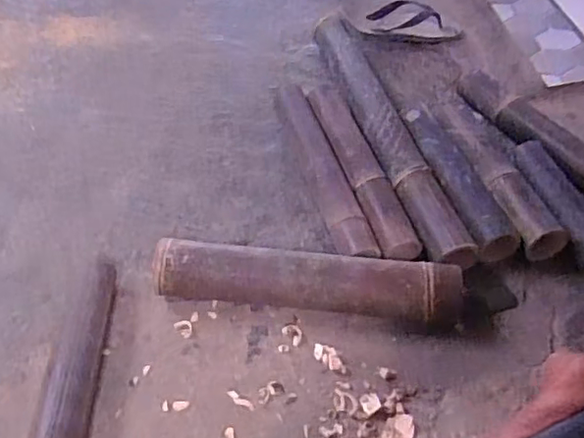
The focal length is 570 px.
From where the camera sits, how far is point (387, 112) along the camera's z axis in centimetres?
90.4

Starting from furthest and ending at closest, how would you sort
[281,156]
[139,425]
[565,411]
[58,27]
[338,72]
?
[58,27] → [338,72] → [281,156] → [139,425] → [565,411]

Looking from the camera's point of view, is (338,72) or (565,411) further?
(338,72)

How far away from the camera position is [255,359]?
0.696 m

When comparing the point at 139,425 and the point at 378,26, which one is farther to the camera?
the point at 378,26

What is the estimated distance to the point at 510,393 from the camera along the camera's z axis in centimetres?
63.8

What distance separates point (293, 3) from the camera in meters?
1.272

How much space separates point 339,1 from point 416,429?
3.173ft

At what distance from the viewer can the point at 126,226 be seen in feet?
2.740

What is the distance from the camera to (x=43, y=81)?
1082mm

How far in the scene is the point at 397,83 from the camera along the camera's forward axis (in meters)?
1.065

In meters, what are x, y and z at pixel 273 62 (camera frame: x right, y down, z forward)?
(-0.036, -0.304, 1.118)

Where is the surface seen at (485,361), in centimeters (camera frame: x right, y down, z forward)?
(23.0, 17.0, 67.7)

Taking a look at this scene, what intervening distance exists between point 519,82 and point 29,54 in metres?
0.938

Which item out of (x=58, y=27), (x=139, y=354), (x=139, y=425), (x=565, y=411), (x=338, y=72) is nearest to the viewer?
(x=565, y=411)

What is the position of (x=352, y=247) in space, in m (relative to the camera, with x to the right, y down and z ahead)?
(0.081, 0.039, 0.764)

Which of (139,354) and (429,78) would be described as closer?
(139,354)

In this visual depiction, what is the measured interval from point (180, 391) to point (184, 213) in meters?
0.277

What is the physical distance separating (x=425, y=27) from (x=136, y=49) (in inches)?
22.56

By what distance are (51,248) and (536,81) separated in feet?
2.797

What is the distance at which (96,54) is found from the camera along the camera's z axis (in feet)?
3.696

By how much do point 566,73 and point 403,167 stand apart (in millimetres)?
421

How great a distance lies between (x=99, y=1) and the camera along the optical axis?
1.291 meters
